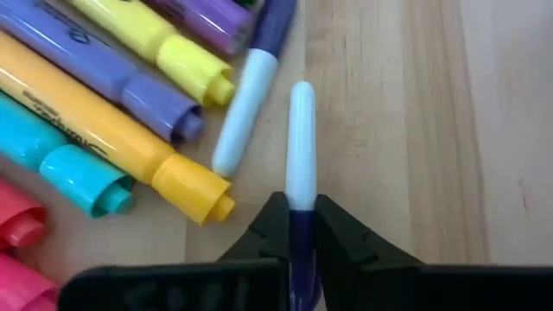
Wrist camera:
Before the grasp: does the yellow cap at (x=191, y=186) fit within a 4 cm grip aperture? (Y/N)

Y

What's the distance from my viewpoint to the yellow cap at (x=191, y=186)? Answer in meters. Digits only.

0.101

